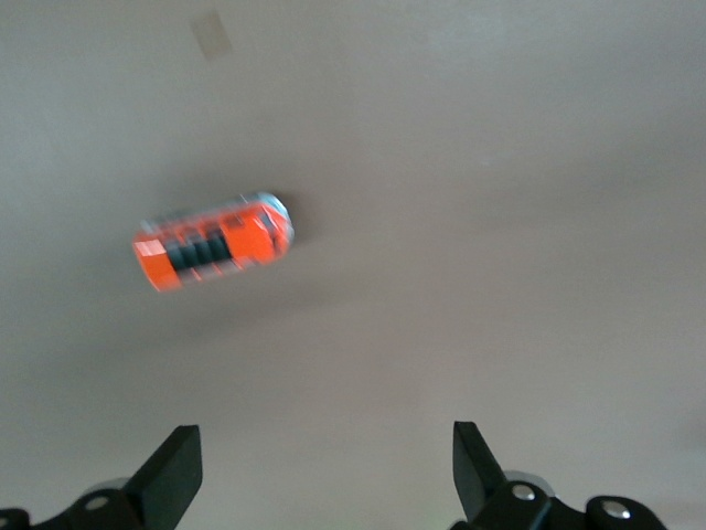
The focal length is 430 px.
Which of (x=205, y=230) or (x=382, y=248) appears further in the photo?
(x=382, y=248)

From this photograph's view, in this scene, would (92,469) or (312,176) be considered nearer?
(312,176)

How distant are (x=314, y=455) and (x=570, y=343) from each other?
314 mm

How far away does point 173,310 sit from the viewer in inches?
16.21

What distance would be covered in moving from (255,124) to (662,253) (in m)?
0.40

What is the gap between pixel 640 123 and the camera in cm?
36.0

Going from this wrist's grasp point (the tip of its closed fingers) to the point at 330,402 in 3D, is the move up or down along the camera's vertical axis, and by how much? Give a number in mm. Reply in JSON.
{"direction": "down", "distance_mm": 83}

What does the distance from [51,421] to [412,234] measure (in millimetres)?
434

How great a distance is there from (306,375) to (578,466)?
36.8 cm

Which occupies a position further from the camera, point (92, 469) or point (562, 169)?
point (92, 469)

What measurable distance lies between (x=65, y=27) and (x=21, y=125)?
0.09m

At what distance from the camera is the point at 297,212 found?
378mm

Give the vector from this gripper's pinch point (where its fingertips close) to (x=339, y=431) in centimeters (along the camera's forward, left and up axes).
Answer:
(32.2, 0.9, -12.2)

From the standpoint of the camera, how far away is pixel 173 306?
16.12 inches

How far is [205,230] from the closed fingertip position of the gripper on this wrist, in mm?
221

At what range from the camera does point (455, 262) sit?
406mm

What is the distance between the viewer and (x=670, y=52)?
339mm

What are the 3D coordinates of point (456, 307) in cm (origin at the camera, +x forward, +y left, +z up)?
(42.7, -9.9, -3.8)

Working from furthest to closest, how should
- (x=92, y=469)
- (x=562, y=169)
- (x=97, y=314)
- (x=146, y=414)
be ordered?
(x=92, y=469), (x=146, y=414), (x=97, y=314), (x=562, y=169)

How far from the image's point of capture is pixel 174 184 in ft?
1.19

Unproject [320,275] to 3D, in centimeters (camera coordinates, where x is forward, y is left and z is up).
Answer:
(40.4, 3.4, -0.5)

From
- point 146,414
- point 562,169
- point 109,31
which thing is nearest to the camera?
point 109,31

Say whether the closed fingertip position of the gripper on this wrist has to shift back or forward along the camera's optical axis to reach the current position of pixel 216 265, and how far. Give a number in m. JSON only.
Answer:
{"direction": "forward", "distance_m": 0.176}

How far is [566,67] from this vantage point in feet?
1.11

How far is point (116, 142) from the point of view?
0.34 m

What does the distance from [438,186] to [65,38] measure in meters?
0.31

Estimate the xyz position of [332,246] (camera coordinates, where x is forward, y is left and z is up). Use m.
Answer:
(0.393, 0.022, 0.021)
